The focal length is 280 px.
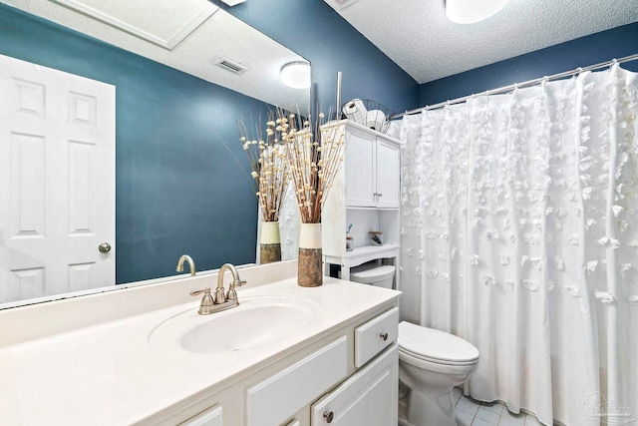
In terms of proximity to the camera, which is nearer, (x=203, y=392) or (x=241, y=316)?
(x=203, y=392)

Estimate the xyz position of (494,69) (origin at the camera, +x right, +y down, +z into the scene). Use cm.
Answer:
(156, -127, 248)

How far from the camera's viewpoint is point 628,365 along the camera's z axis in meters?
1.43

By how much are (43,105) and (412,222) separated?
78.4 inches

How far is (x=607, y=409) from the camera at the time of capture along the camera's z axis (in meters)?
1.44

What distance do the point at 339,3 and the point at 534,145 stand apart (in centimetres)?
148

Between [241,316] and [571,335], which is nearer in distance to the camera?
[241,316]

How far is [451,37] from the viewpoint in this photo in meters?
2.13

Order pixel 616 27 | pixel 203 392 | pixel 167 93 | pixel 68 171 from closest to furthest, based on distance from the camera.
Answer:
1. pixel 203 392
2. pixel 68 171
3. pixel 167 93
4. pixel 616 27

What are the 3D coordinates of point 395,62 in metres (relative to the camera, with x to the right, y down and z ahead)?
(0.68, -1.34, 2.49)

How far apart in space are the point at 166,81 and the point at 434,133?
5.46 ft

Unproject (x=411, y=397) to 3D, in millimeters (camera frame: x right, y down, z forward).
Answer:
(519, 1039, 1576)

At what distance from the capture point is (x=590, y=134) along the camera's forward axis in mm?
1491

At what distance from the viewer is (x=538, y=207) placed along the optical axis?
1617 millimetres

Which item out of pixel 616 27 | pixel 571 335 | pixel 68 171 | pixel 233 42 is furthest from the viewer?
pixel 616 27

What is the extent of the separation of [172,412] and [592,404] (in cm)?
205

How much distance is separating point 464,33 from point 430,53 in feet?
0.98

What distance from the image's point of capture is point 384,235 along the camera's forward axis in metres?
2.15

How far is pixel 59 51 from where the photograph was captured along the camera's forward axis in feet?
2.70

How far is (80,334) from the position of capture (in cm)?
78

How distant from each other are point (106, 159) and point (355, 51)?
1799mm

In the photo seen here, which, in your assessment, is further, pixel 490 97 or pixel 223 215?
pixel 490 97

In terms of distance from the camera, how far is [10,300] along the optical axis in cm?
76
